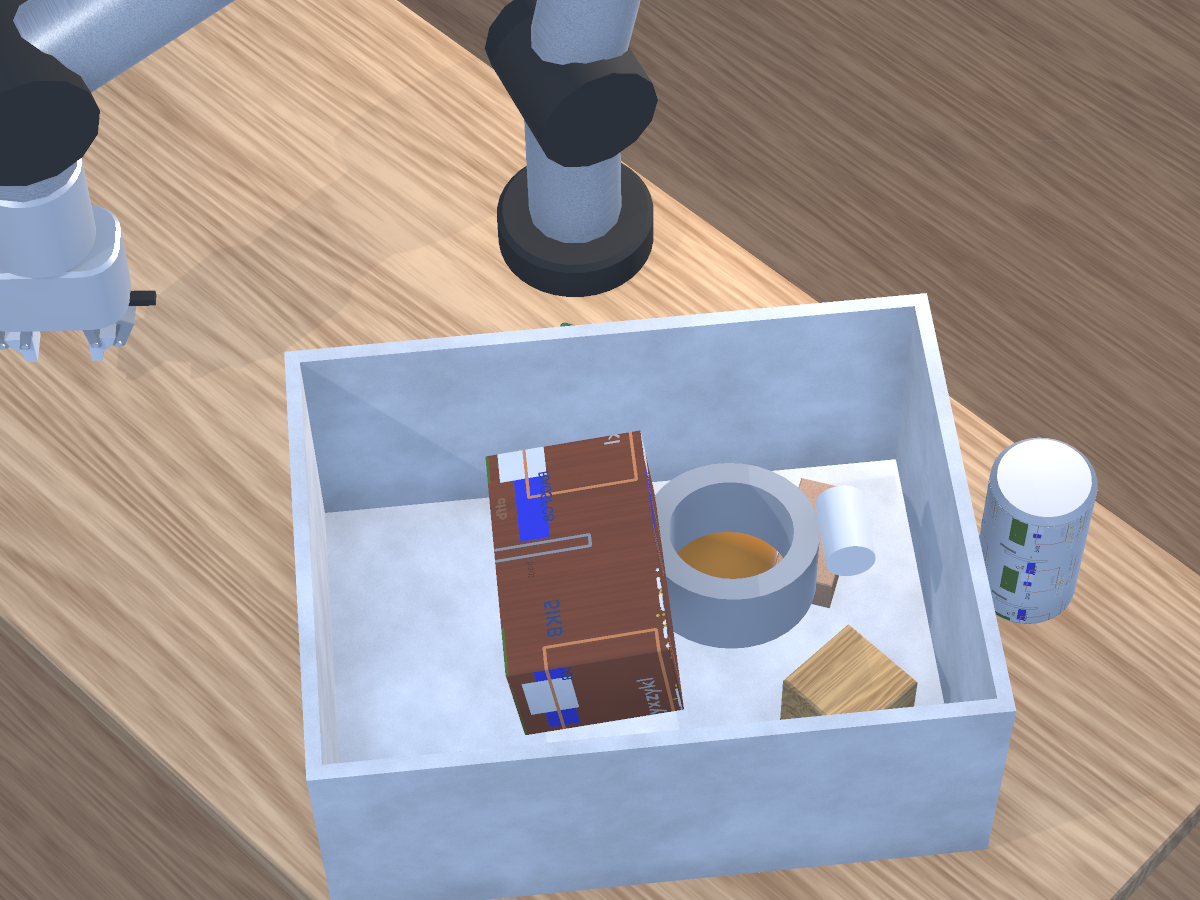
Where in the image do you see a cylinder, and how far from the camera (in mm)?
(845, 531), 1724 mm

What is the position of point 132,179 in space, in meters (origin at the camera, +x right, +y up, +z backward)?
(-0.337, 0.195, -2.079)

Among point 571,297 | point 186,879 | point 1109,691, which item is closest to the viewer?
point 1109,691

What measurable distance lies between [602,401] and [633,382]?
0.026m

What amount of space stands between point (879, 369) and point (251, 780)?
0.474 metres

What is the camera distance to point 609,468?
1.696 metres

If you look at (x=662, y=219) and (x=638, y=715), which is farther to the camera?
(x=662, y=219)

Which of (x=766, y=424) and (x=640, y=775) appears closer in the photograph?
(x=640, y=775)

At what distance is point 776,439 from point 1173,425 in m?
0.933

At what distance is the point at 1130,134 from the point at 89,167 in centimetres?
124.5

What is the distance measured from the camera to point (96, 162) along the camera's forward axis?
6.853ft

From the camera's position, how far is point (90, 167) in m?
2.086

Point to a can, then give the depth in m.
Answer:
(1036, 527), 1.759 m

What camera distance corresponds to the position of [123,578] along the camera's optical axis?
188.4cm

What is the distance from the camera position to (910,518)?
188.6 cm

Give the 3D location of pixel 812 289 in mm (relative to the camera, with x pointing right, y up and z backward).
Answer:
(208, 157, -2822)

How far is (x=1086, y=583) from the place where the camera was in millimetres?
1871

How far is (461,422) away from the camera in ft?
6.037

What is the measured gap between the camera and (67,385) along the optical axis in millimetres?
1974
